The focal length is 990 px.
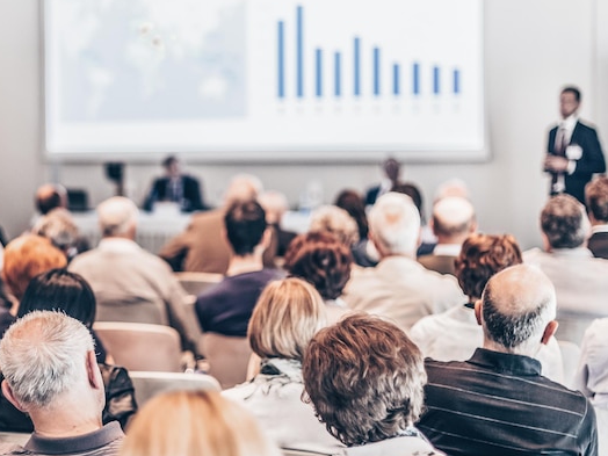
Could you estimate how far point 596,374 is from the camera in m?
3.26

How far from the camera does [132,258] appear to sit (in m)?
4.83

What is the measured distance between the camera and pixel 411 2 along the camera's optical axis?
8213mm

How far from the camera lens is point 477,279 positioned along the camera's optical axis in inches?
134

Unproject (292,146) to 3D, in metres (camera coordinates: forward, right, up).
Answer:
(8.70, -0.10, 0.72)

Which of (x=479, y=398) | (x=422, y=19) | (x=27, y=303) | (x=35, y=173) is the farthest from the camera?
(x=35, y=173)

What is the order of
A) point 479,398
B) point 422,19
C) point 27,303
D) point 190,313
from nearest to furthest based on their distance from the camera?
point 479,398 → point 27,303 → point 190,313 → point 422,19

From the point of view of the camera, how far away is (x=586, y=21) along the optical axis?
26.1 ft

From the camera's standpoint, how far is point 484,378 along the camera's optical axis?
8.18 feet

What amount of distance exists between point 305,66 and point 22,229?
3.41 m

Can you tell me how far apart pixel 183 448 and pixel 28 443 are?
1.13m

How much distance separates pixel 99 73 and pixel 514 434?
7397mm

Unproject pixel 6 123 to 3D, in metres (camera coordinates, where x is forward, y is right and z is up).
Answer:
(9.77, -2.95, 1.03)

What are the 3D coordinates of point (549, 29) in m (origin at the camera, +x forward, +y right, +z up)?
(8.04, 2.01, 1.62)

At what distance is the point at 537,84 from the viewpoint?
813 cm

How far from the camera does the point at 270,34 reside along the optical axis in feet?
28.3

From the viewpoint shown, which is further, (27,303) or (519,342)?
(27,303)

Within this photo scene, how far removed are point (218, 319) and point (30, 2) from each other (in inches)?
255

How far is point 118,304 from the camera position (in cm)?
477

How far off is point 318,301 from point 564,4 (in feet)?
19.3

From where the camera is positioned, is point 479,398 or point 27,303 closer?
point 479,398

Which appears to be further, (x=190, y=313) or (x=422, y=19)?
(x=422, y=19)

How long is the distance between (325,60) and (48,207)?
2778 mm
